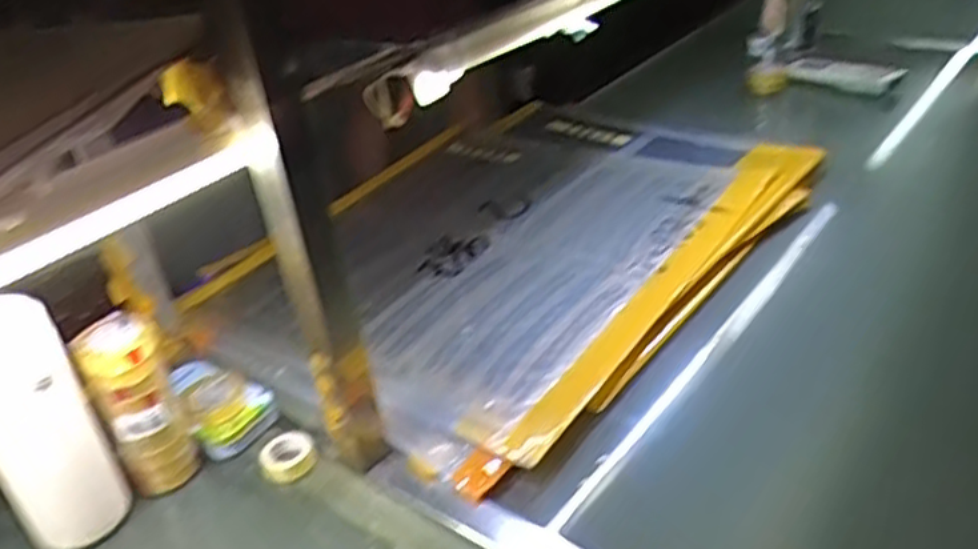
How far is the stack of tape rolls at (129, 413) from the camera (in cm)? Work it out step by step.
Edge pixels: (100, 319), (181, 486)
True size ≈ 13.8 cm
Apparent size = √((181 - 100)² + (486 - 319)²) = 186 px
Focal length ≈ 850 px
Distance from the camera = focal length · true size / apparent size = 850 · 13.8 / 186 = 63.1 cm
